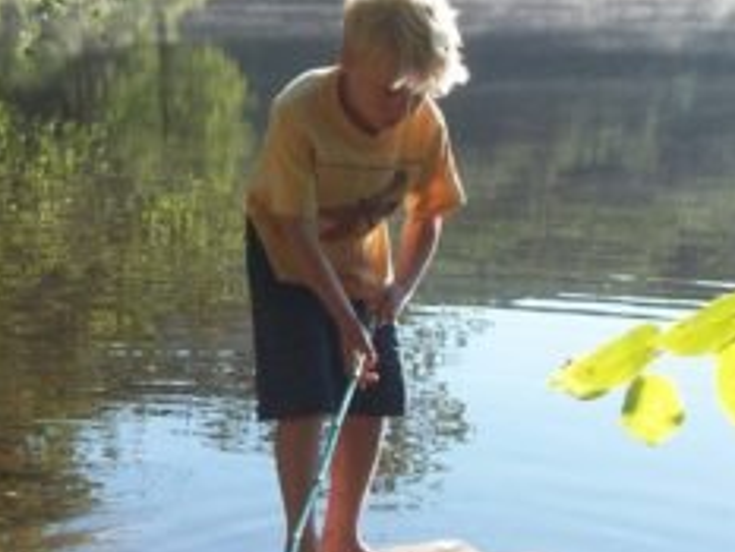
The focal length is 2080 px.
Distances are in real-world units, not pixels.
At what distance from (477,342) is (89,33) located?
24037mm

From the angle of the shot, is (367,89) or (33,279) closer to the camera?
(367,89)

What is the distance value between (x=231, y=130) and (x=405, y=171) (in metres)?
13.2

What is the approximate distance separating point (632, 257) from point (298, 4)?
29.2 meters

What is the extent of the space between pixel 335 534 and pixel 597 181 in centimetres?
1050

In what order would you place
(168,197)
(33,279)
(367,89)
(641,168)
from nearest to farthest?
(367,89)
(33,279)
(168,197)
(641,168)

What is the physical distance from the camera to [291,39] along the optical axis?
30494 millimetres

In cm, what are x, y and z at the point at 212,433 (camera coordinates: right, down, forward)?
(-56, 57, 749)

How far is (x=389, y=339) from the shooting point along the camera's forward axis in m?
5.45

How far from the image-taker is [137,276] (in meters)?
10.8

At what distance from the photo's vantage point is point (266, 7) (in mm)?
39528

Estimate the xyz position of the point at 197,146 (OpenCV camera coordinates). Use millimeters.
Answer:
(-1412, -1073, 17209)

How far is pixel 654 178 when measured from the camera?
16.0 meters

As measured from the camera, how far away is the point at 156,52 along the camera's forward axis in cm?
2812

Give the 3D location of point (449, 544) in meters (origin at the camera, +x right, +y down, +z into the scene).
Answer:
(0.23, 0.76, 5.93)

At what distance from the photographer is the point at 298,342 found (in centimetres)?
529

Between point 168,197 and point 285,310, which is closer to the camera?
point 285,310

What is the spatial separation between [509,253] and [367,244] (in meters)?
6.93

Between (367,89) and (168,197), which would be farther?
(168,197)

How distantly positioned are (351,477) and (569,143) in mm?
12995

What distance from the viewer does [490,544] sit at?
6471 mm

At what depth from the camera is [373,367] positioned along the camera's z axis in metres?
5.21

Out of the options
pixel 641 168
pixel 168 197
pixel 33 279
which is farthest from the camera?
pixel 641 168
